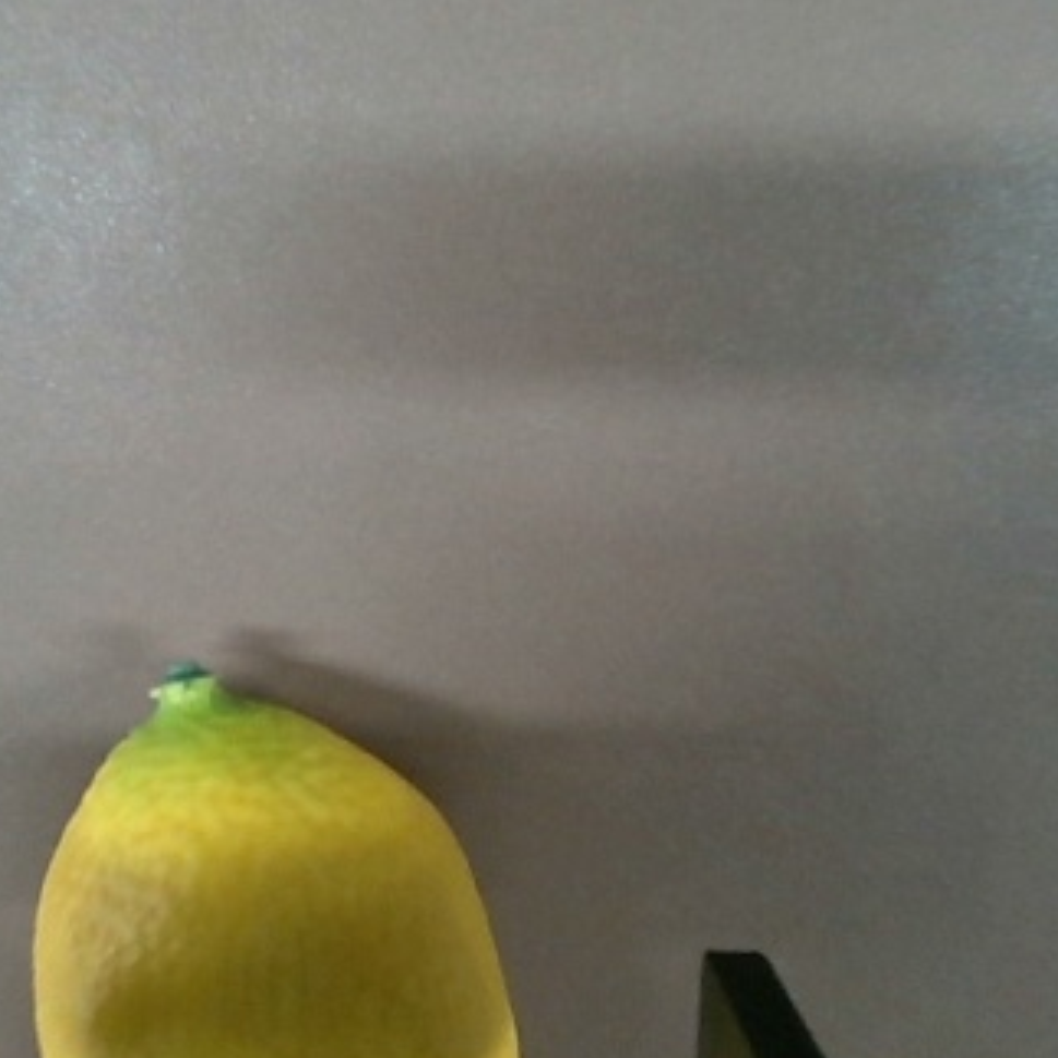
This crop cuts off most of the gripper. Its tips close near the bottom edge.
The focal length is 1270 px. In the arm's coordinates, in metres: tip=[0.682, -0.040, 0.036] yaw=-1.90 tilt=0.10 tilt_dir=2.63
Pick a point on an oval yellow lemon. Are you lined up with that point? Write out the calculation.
Oval yellow lemon: pixel (283, 1026)
Going straight down, the gripper lands at: (327, 1011)
Gap right in the picture: about -0.004 m
Gap up in the picture: about 0.008 m
Picture right, in the arm's axes = (cos(yaw), sin(yaw)) = (cos(-1.90), sin(-1.90)) = (-0.323, -0.946)
Picture up, in the arm's axes = (-sin(yaw), cos(yaw)) = (0.946, -0.323)
Move = gap right * picture right + gap up * picture up = -0.004 * (-0.323, -0.946) + 0.008 * (0.946, -0.323) = (0.009, 0.001) m
Target = tip + move = (0.682, -0.040) + (0.009, 0.001) = (0.691, -0.039) m
Length of the move = sqrt(0.009^2 + 0.001^2) = 0.009 m
Lined up (within 0.02 m)? 0.009 < 0.02, so yes
